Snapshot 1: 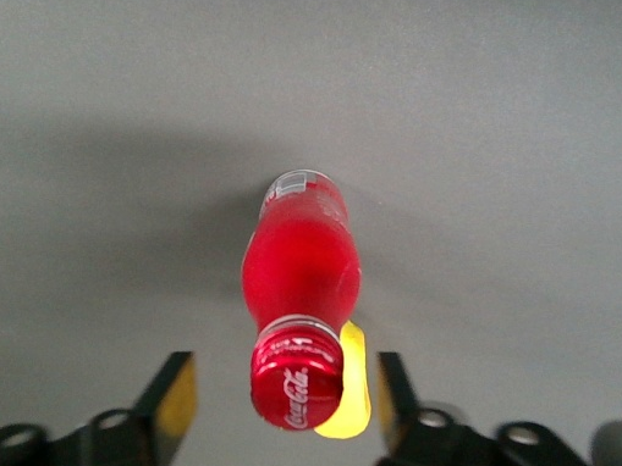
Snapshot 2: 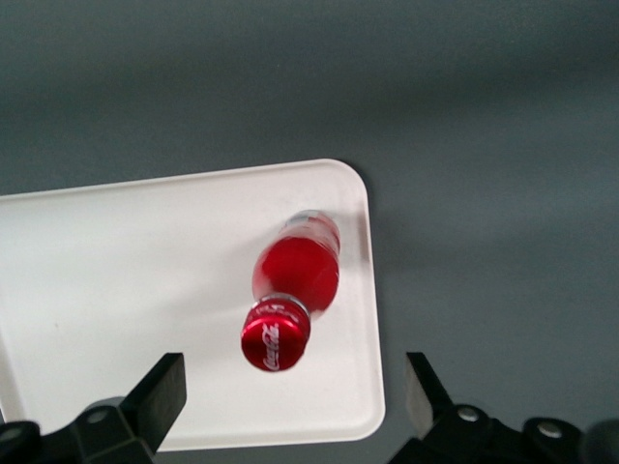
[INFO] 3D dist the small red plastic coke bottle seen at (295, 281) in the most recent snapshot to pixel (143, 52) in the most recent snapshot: 9 inches
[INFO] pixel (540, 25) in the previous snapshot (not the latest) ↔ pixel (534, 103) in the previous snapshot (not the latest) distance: 2 inches
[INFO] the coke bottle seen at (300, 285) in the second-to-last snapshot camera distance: 6 inches
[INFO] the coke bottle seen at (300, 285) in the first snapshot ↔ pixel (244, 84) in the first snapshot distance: 6 inches
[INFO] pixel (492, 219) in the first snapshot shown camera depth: 12 inches
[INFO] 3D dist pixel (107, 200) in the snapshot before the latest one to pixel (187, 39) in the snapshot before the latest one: 4 inches
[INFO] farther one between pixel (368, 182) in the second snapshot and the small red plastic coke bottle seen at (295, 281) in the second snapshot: pixel (368, 182) in the second snapshot
